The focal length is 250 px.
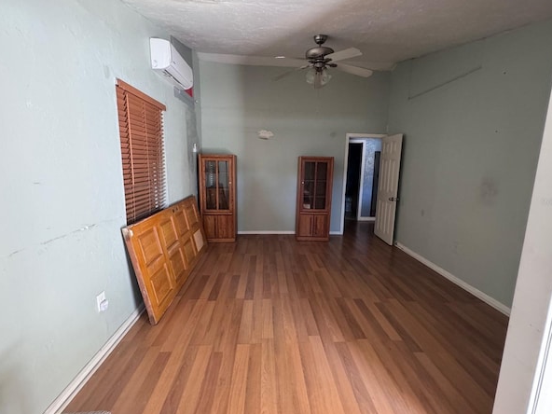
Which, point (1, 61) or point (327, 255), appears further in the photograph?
point (327, 255)

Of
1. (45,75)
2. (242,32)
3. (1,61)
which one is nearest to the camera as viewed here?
(1,61)

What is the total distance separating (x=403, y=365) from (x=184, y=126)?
376 centimetres

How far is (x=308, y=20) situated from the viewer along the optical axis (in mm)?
2558

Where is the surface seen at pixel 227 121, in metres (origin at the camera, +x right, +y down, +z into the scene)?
(-0.89, -1.59, 4.56)

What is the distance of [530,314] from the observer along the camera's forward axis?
1084mm

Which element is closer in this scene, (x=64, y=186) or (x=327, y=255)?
(x=64, y=186)

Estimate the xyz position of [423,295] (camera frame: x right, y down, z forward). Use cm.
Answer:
(169, 100, 283)

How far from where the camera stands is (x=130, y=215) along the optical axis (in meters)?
2.26

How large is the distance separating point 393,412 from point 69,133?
2.61m

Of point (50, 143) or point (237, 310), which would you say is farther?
point (237, 310)

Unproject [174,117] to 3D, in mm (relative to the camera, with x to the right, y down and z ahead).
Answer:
(-1351, -1194, 3278)

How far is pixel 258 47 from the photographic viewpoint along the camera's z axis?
136 inches

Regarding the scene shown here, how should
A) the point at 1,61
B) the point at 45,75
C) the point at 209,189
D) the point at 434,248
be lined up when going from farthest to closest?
1. the point at 209,189
2. the point at 434,248
3. the point at 45,75
4. the point at 1,61

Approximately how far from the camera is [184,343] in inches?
80.1

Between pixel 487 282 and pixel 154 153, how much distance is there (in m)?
3.94

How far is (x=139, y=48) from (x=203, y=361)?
9.24 feet

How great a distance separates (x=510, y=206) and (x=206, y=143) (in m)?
4.41

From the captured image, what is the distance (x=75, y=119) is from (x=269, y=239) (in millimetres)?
3563

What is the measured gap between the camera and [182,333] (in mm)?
2154

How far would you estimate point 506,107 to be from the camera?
2523mm

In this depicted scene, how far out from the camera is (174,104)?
3260mm

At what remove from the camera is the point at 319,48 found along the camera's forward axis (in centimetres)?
277
